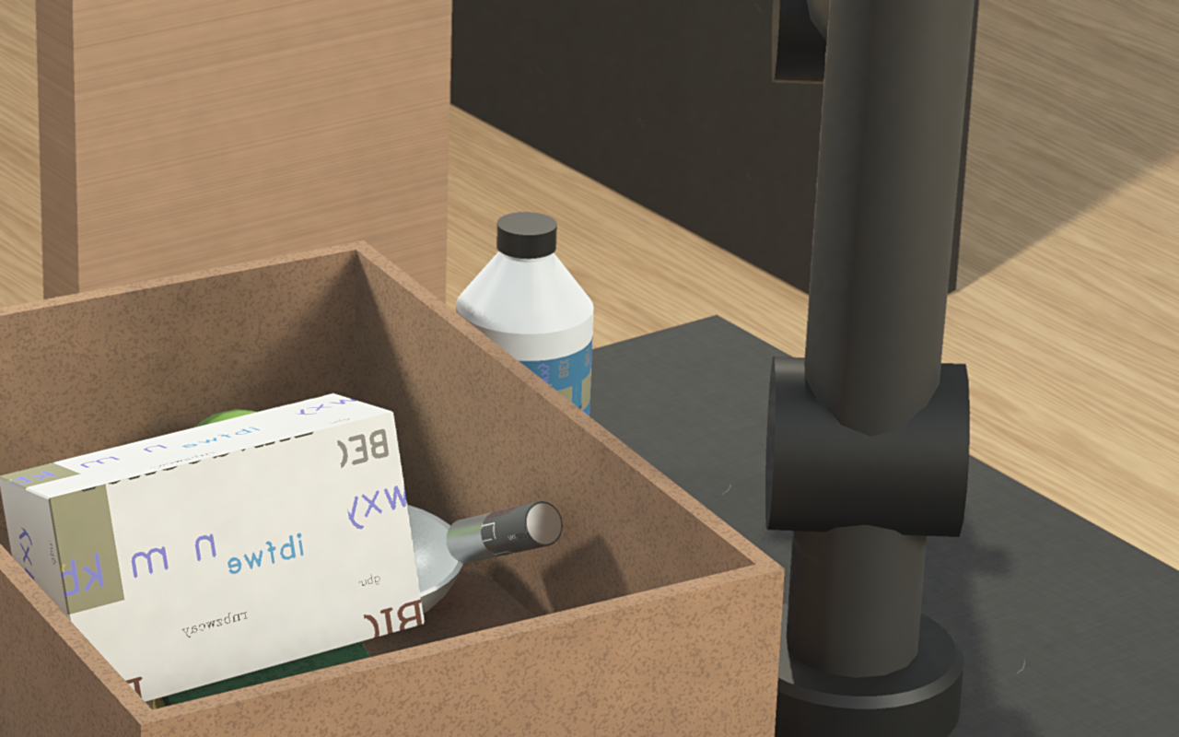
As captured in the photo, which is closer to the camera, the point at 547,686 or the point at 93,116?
the point at 547,686

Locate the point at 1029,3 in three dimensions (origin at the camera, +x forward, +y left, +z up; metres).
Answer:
(4.699, -0.532, 0.442)

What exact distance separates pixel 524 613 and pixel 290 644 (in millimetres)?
178

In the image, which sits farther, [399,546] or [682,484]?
[682,484]

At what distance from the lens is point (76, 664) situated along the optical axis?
5.185 feet

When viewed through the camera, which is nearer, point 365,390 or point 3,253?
point 365,390

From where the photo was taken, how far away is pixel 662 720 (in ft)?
5.465

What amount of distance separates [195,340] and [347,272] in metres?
0.087

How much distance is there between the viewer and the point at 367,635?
174.1 cm

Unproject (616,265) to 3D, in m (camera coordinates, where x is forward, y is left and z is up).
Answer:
(3.922, -0.027, 0.104)

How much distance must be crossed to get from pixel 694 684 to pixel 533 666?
8.5 cm

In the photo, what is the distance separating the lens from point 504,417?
1857mm

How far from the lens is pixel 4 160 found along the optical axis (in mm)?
4123

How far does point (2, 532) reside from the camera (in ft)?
6.321

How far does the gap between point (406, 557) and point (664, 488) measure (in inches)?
4.74

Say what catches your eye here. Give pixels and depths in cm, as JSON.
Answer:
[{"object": "box", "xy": [225, 543], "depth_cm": 170.2}]

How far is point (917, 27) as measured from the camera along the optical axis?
160.3cm

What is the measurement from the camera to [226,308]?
1.943 m
